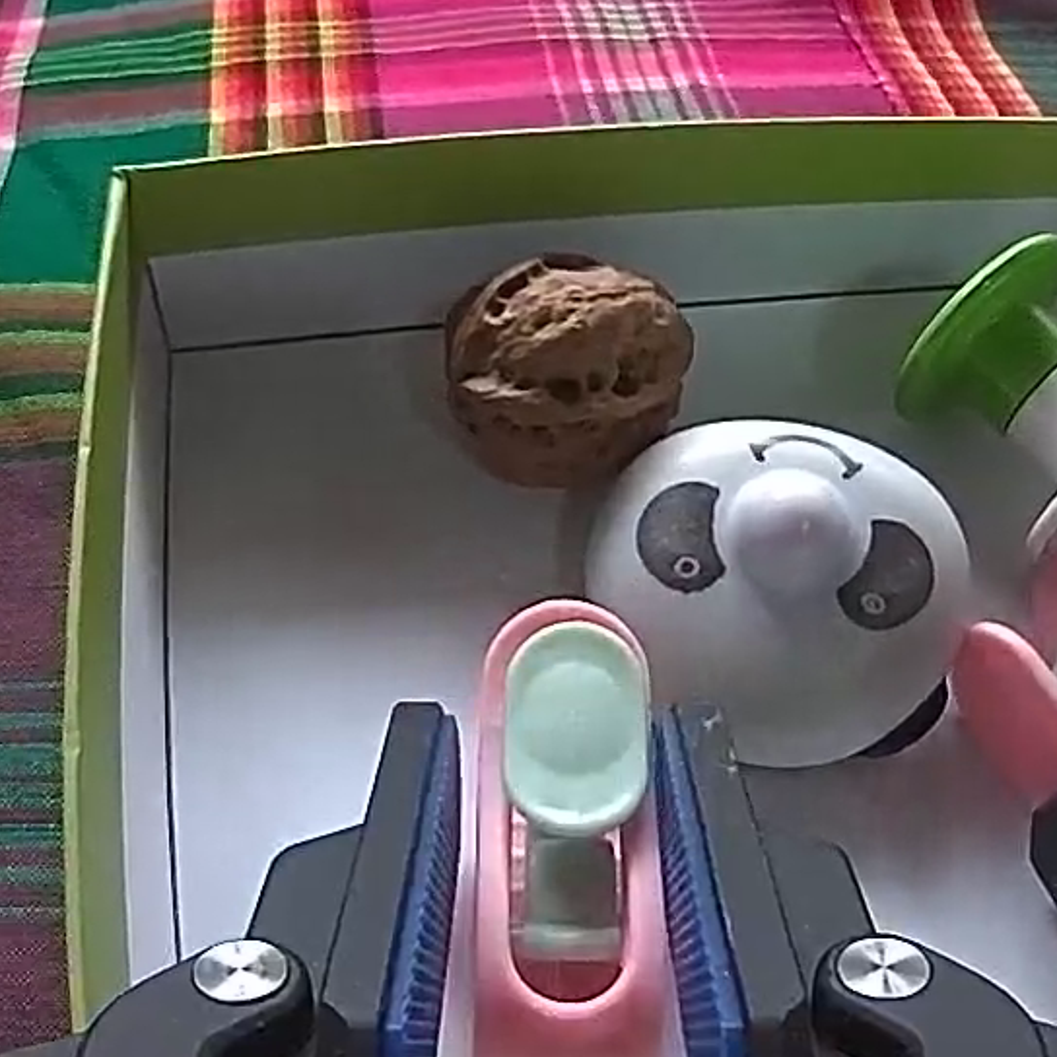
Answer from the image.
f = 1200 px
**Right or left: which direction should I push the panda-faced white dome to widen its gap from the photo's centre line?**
right

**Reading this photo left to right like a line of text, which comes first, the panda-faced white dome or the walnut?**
the walnut

